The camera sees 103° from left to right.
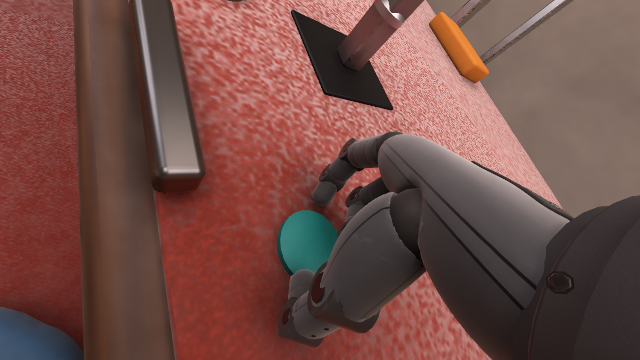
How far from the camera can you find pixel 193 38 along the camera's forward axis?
201mm

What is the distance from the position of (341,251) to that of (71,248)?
2.796 feet

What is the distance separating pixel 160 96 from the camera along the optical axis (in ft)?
0.446

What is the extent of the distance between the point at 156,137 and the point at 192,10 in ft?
0.499

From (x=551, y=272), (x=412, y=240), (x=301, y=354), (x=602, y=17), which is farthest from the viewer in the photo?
(x=602, y=17)

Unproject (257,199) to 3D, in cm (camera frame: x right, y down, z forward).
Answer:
(-4.1, 1.3, 17.0)

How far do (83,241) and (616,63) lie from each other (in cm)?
239.4

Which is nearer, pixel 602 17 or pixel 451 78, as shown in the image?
pixel 451 78

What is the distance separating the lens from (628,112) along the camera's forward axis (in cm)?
146.5

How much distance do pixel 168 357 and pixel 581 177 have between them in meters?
2.282

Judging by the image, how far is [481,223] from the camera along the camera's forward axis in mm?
61

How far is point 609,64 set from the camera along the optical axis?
4.958ft

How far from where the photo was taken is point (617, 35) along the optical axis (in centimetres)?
148.4

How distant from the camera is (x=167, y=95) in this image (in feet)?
0.455

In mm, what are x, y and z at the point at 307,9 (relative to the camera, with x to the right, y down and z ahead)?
(-17, -230, 347)

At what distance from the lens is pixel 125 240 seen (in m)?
0.124

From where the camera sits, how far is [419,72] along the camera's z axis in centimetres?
52.4

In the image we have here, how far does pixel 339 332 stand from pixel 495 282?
13.3 cm

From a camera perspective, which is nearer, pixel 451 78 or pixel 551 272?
pixel 551 272

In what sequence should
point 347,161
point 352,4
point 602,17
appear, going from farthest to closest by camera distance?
1. point 602,17
2. point 352,4
3. point 347,161

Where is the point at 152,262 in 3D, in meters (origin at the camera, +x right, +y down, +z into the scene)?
(-0.083, 0.041, 0.127)

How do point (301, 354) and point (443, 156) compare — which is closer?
point (443, 156)

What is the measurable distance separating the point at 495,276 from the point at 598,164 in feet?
7.354
